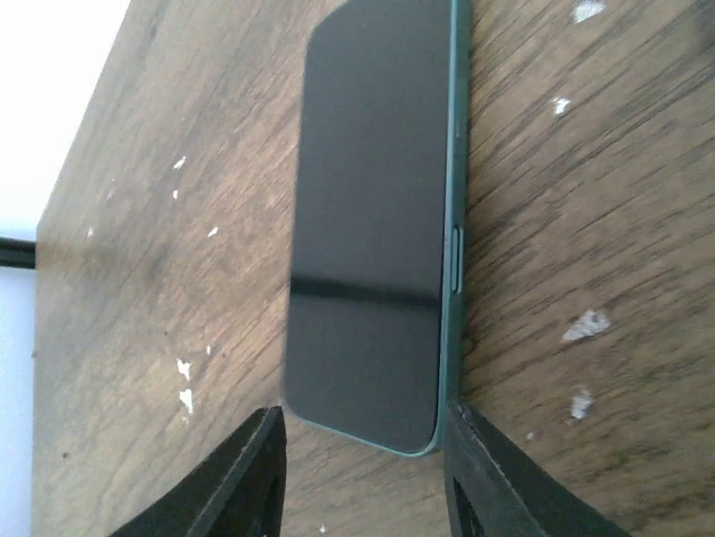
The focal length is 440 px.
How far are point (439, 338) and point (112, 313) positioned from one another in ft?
0.971

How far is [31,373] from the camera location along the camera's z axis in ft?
1.782

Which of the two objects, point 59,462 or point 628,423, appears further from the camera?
point 59,462

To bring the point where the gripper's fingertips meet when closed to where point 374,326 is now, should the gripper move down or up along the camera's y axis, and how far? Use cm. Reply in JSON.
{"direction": "up", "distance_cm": 1.9}

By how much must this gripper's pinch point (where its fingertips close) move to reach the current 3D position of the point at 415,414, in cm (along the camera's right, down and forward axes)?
(1.3, 0.2, 1.9)

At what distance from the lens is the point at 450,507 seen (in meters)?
0.092

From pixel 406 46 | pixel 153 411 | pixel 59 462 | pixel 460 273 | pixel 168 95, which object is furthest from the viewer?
pixel 59 462

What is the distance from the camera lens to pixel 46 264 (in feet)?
1.687

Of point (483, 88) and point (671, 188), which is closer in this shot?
point (671, 188)

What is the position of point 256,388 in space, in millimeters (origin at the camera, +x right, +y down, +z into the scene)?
(-44, 48, 182)

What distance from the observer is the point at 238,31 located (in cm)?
23.2

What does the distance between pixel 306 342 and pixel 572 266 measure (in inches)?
3.39

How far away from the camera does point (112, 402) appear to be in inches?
11.87

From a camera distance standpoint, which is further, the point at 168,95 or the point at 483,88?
the point at 168,95

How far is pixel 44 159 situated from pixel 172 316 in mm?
395

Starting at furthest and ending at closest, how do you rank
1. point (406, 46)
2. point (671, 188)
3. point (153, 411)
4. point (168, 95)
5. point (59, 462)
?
point (59, 462) → point (168, 95) → point (153, 411) → point (406, 46) → point (671, 188)

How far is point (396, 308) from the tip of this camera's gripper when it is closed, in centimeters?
3.8

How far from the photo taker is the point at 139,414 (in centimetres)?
26.7

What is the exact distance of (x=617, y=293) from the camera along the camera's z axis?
0.093 meters

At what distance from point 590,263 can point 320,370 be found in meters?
0.085

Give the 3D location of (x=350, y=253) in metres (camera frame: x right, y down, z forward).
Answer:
(-0.004, -0.006, 0.138)

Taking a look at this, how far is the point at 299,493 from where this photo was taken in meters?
0.156

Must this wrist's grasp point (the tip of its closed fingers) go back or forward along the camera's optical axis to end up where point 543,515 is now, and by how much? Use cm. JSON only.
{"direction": "back", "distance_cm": 4.1}

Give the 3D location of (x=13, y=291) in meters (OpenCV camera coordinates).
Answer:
(-0.468, 0.026, 0.581)

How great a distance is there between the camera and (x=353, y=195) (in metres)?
0.140

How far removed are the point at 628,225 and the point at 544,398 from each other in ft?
0.141

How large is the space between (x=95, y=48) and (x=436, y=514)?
1.635 feet
